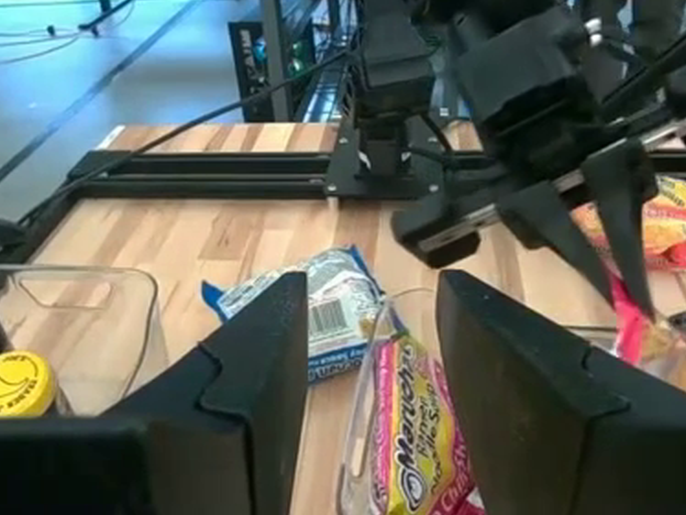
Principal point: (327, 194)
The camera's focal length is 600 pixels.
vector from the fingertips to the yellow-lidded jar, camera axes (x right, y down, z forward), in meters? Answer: (-0.181, 0.087, 0.211)
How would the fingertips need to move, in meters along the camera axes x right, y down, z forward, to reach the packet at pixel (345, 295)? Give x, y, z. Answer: (0.005, 0.058, 0.342)
